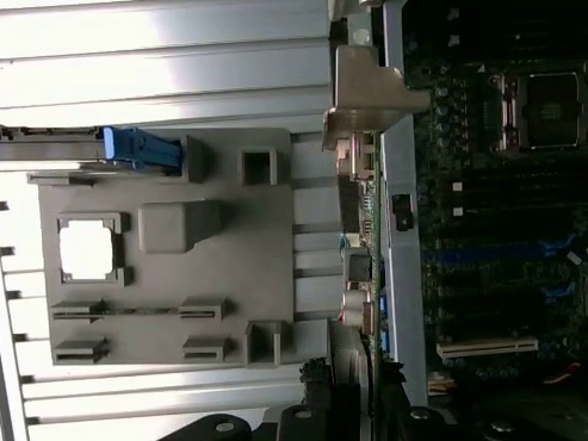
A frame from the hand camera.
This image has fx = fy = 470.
depth of the pale bracket located at (x=371, y=97) - 13cm
camera range to the spot at (x=215, y=153) - 41cm
dist the pale bracket located at (x=371, y=97) to the motherboard located at (x=543, y=190) - 32cm
